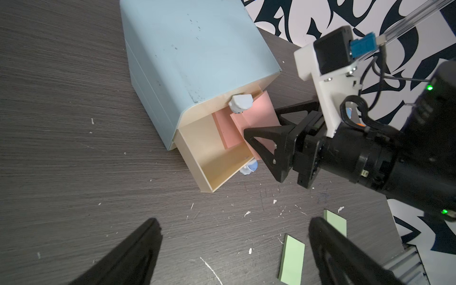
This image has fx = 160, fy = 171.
How far across, left or right, is the pulled-out drawer at (212, 160) from the jaws? I need it in cm. Digits only. Positive means left.
Answer: +3.2
Camera-to-pulled-out drawer at (212, 160) range? I need it in cm. Digits only.
Answer: 25.7
